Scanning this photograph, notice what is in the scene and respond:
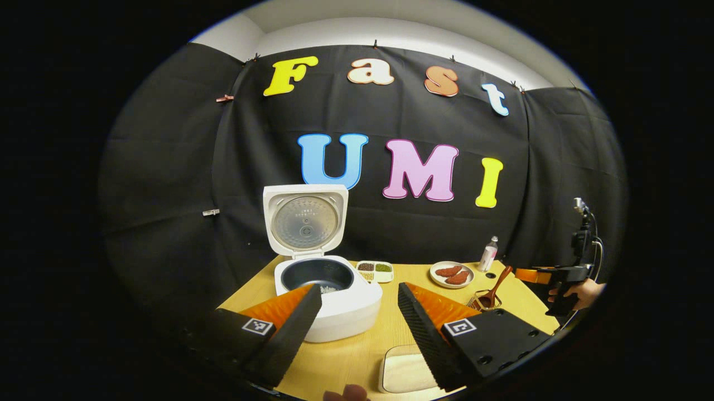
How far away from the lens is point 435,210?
803mm

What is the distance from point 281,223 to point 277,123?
62.6 cm

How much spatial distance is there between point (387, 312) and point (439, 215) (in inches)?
22.21

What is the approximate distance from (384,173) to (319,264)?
0.517 meters

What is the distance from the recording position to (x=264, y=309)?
88 millimetres

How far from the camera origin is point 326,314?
27.6 cm

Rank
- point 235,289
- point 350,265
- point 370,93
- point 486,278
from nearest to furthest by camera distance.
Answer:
point 350,265 < point 486,278 < point 370,93 < point 235,289

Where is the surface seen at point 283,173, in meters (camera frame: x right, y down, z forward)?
(-0.365, -0.172, 0.814)

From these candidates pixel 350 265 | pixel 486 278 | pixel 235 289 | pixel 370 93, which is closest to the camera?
pixel 350 265

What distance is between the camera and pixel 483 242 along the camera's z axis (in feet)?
2.706

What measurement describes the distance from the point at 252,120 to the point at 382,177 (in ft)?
2.567

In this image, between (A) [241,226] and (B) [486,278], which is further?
(A) [241,226]

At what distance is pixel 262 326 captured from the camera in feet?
0.206

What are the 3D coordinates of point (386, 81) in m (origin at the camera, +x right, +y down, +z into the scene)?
(0.146, -0.699, 0.686)

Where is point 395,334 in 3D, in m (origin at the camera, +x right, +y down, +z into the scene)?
(0.105, 0.409, 0.358)

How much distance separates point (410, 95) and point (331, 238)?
2.685ft

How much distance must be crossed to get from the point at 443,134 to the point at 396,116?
0.809ft

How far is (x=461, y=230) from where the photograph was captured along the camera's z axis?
2.672 ft

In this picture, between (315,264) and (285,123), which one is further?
(285,123)

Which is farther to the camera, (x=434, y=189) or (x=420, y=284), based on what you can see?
(x=434, y=189)

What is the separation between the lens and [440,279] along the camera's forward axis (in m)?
0.610

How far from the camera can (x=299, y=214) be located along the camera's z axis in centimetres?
48.8

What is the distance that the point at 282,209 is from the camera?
18.06 inches
